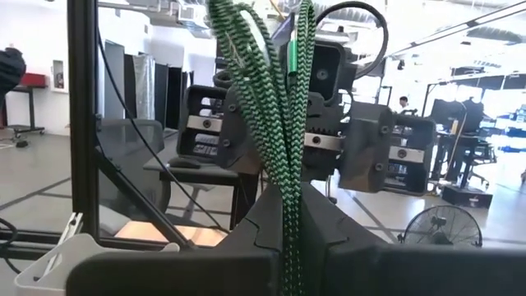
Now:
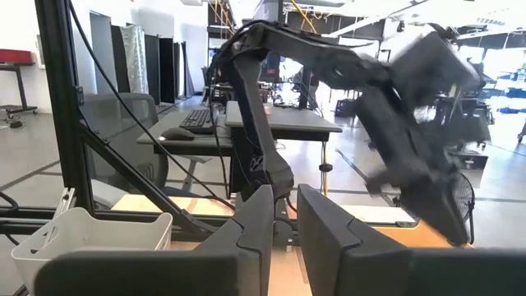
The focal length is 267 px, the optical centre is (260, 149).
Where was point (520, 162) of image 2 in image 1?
[524, 202]
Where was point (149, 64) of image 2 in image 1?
[157, 91]
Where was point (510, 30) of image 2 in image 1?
[507, 72]
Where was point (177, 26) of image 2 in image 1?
[187, 57]
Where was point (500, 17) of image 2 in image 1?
[496, 60]
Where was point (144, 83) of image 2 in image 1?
[151, 109]
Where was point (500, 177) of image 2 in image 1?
[505, 217]
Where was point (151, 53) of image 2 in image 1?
[160, 80]
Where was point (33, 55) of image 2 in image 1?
[47, 78]
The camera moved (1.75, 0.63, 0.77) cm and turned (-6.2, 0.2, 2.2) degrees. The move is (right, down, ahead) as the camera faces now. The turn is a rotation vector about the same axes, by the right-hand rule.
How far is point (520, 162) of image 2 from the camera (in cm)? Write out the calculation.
In image 1: (524, 202)
Lens distortion: small
Without the rotation = (524, 202) rotated by (6.2, -0.2, -2.2) degrees = (520, 162)
Disparity in x = 520 - 520 = 0 px, too small to triangulate
Depth ≈ 404.0 cm
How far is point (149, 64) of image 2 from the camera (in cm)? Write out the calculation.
In image 1: (157, 91)
Lens distortion: small
Without the rotation = (157, 91) rotated by (6.2, -0.2, -2.2) degrees = (150, 64)
Disparity in x = 150 - 149 = 1 px, too small to triangulate
Depth ≈ 500.7 cm
